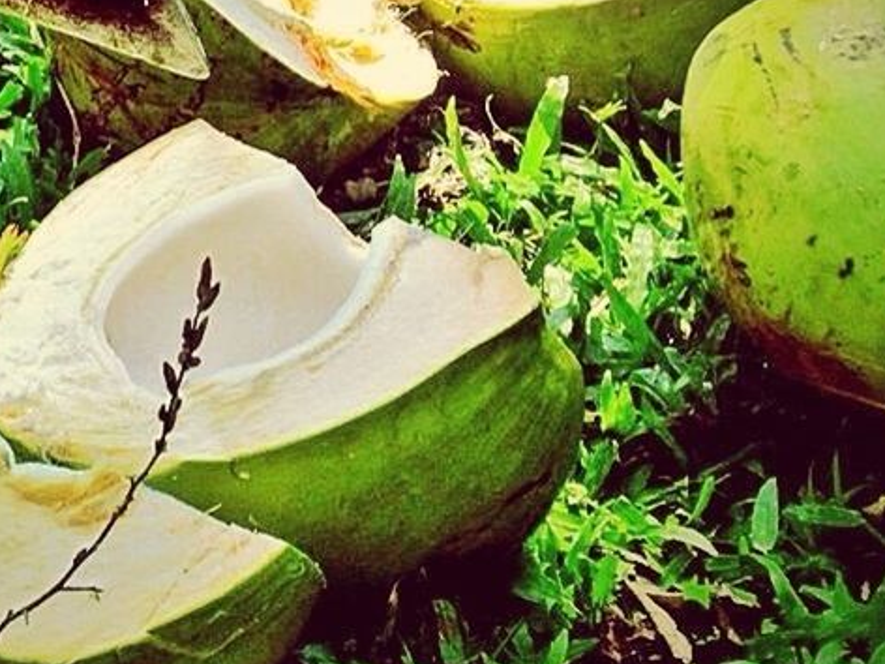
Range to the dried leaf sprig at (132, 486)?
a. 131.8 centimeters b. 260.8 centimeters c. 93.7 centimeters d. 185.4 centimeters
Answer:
c. 93.7 centimeters
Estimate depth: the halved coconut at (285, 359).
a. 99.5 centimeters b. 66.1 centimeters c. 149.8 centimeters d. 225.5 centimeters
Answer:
a. 99.5 centimeters
